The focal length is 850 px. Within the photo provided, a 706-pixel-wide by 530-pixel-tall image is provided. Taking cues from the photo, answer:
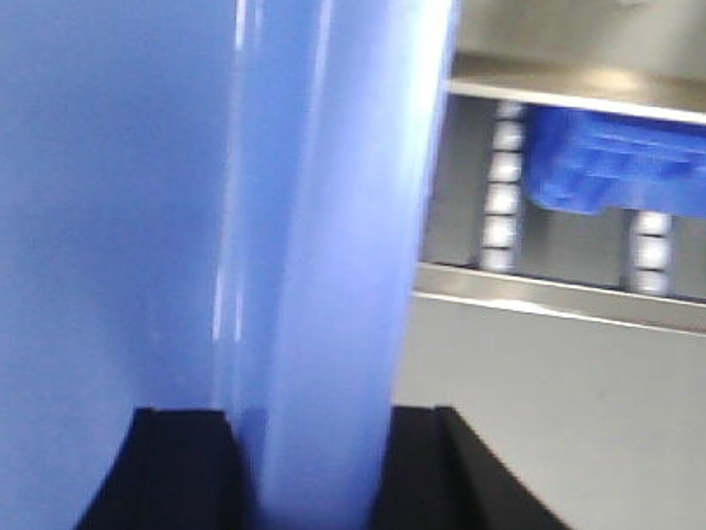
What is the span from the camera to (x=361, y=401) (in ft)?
0.314

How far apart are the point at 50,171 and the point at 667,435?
1.094m

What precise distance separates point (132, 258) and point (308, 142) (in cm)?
7.4

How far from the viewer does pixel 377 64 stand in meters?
0.089

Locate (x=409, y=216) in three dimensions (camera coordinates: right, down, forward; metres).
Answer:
(0.006, -0.005, 0.093)

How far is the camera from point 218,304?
160 mm

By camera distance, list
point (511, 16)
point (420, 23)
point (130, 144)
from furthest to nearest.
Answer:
point (511, 16) → point (130, 144) → point (420, 23)

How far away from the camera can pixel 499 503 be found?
9.0 cm

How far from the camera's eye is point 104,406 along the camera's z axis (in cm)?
16.3

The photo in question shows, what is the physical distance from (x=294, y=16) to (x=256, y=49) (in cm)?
4.2

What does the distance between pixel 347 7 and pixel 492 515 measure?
5.3cm

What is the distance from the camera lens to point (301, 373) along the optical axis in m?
0.095

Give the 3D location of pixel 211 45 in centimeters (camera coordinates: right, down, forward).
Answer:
(-2.6, -4.0, 15.5)

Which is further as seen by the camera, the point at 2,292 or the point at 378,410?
the point at 2,292

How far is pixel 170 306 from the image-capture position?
159 mm

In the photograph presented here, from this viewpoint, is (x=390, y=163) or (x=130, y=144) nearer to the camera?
(x=390, y=163)

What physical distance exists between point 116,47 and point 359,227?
0.081m

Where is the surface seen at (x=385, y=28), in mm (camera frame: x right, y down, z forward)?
(3, -24, 88)

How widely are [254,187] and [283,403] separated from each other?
0.057 meters

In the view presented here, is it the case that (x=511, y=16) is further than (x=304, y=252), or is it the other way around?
(x=511, y=16)

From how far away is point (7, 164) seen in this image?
0.495ft

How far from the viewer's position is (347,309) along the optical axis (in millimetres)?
95

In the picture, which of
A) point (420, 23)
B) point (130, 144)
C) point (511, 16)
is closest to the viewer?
point (420, 23)
